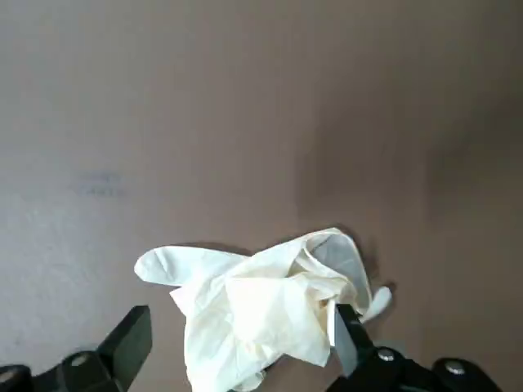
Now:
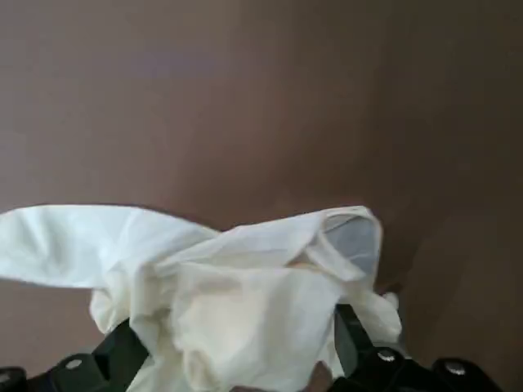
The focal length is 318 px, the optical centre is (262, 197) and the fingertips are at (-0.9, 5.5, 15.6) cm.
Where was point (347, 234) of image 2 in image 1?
[332, 247]
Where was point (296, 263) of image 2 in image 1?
[296, 272]
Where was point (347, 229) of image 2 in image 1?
[330, 243]
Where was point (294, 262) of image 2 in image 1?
[294, 272]
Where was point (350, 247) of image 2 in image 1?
[338, 256]
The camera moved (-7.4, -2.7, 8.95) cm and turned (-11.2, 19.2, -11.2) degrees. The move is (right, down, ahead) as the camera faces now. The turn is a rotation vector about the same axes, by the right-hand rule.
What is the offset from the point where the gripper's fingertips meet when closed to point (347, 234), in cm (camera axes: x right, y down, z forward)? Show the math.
In image 1: (332, 247)
Lens distortion: small
With the camera's turn undone = (332, 247) rotated by (11.2, -19.2, 11.2) degrees = (220, 186)
Parallax in x = 220 - 347 = -127 px
Pixels from centre = 220 - 262 = -42 px
Depth = (focal length * move right - pixels from centre * move ahead) / parallax = (318 * (-7.4) - (-42) * 8.95) / (-127) = (-2353.2 - (-375.9)) / (-127) = -1977.3 / (-127) = 15.6 cm
Right of the camera = (x - centre x) * depth / focal length = (347 - 262) * 15.6 / 318 = 4.2 cm
Down from the camera = (y - centre y) * depth / focal length = (234 - 197) * 15.6 / 318 = 1.8 cm
Offset = (right, down, depth) - fingertips = (4.2, 1.8, 15.6) - (-0.9, 5.5, 15.6) = (5.1, -3.7, 0.0) cm
Would the fingertips close on that exact spot? no
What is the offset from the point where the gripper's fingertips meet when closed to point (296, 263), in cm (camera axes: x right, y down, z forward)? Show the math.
In image 1: (296, 272)
Lens distortion: small
With the camera's turn undone = (296, 272) rotated by (11.2, -19.2, 11.2) degrees = (180, 204)
Parallax in x = 180 - 296 = -116 px
Pixels from centre = 180 - 262 = -82 px
Depth = (focal length * move right - pixels from centre * move ahead) / parallax = (318 * (-7.4) - (-82) * 8.95) / (-116) = (-2353.2 - (-733.9)) / (-116) = -1619.3 / (-116) = 14.0 cm
Right of the camera = (x - centre x) * depth / focal length = (296 - 262) * 14.0 / 318 = 1.5 cm
Down from the camera = (y - centre y) * depth / focal length = (263 - 197) * 14.0 / 318 = 2.9 cm
Offset = (right, down, depth) - fingertips = (1.5, 2.9, 14.0) - (-0.9, 5.5, 15.6) = (2.4, -2.6, -1.6) cm
Would the fingertips close on that exact spot? no
